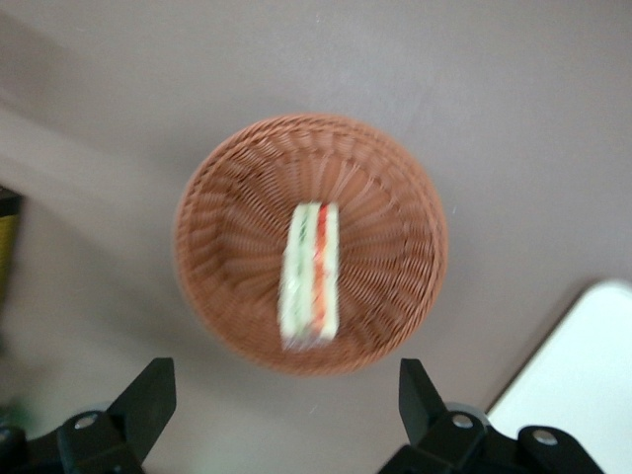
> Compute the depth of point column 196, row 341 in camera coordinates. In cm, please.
Maybe 51.0 cm.
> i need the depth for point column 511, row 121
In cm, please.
Its depth is about 41.1 cm.
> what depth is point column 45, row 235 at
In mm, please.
Estimated at 478 mm.
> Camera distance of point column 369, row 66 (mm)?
Close to 403 mm.
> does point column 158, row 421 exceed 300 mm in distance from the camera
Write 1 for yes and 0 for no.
0
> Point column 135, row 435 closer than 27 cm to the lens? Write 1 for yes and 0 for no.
1
